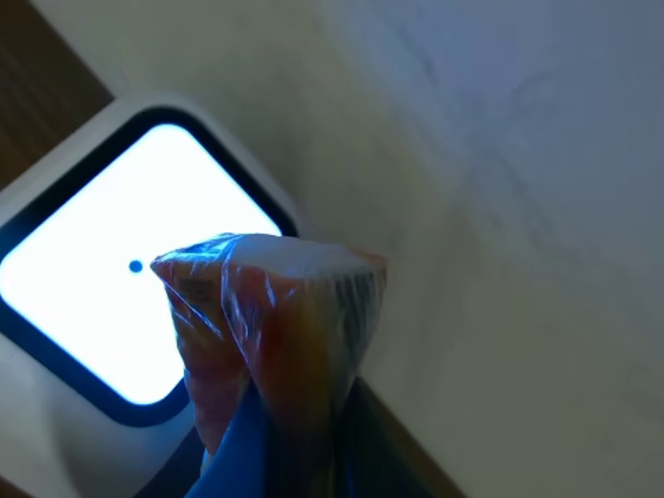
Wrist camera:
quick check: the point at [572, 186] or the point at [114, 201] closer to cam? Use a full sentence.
Looking at the point at [572, 186] and the point at [114, 201], the camera sits closer to the point at [114, 201].
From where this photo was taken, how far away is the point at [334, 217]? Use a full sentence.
The distance from the camera to the point at [334, 217] is 8.8 in.
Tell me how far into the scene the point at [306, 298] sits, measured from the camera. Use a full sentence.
The estimated depth of the point at [306, 298] from the camera is 3.1 in.
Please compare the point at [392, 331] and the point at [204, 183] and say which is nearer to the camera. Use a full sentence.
Of the point at [392, 331] and the point at [204, 183], the one in front from the camera's view is the point at [204, 183].
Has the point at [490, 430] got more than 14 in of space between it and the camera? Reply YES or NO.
NO
